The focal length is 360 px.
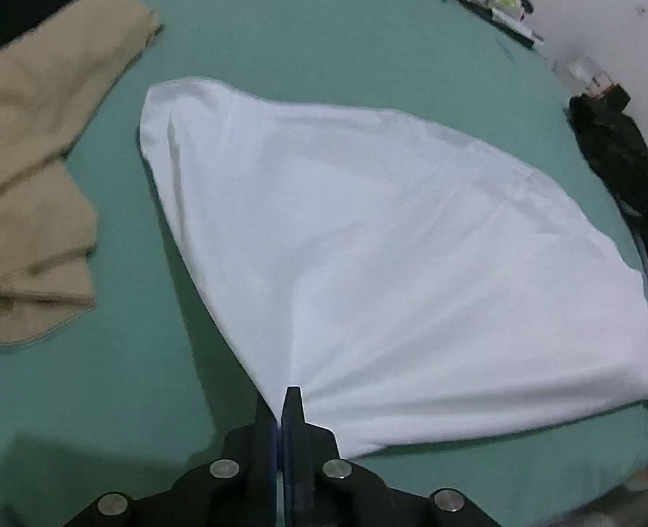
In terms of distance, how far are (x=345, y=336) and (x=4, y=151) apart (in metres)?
0.196

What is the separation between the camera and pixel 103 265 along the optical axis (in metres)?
0.158

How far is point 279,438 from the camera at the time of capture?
0.313 feet

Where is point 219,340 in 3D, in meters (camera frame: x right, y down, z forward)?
(-0.049, 0.036, 0.163)

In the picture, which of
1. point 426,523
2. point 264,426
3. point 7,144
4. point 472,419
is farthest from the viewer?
point 472,419

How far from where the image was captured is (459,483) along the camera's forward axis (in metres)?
0.168

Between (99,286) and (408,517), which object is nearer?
(408,517)

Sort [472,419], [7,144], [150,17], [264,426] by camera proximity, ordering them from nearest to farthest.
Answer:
[264,426], [7,144], [472,419], [150,17]

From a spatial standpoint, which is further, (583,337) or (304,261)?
(583,337)

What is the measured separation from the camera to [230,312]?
0.478 feet

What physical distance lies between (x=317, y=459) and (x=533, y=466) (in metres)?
0.209

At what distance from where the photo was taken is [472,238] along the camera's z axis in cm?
24.1

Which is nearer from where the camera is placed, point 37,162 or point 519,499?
point 37,162

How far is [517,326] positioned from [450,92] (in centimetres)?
32.3

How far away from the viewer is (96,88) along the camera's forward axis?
18.2cm

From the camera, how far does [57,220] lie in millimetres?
141

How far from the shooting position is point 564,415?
0.212m

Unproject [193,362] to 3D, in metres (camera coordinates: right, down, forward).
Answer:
(-0.059, 0.045, 0.154)

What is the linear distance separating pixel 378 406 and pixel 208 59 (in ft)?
0.962

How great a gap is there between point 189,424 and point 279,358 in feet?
0.168

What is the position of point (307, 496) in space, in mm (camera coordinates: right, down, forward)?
(-2, 51, 68)

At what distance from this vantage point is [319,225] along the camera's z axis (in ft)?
0.657

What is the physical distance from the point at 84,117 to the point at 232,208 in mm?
117
